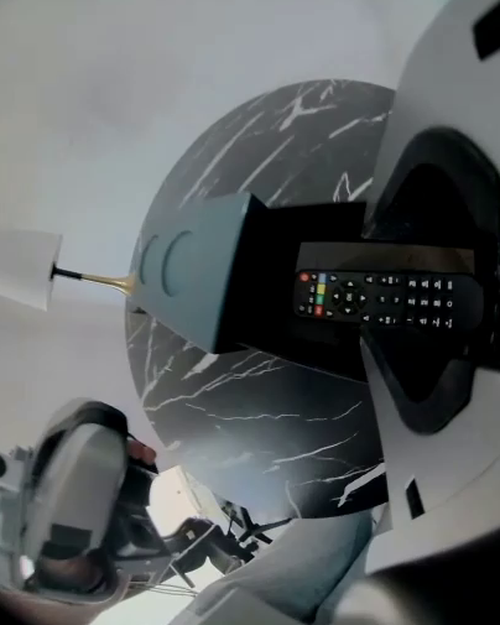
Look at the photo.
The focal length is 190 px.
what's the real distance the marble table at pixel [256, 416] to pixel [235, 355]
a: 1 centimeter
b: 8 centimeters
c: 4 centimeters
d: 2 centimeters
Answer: b
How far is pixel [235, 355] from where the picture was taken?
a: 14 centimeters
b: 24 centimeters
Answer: b
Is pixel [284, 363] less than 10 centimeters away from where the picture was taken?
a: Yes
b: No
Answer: b
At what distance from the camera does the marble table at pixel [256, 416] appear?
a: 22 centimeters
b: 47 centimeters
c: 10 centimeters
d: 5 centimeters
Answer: a
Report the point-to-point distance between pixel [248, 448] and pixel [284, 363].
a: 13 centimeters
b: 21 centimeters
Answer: a
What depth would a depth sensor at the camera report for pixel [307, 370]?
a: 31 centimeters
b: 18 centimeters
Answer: b
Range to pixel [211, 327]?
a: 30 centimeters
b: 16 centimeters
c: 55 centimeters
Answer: b
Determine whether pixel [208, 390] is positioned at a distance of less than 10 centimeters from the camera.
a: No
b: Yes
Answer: a
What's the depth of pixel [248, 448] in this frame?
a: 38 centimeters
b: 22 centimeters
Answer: b
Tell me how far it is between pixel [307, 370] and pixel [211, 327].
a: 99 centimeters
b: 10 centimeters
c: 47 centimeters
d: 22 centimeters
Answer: b
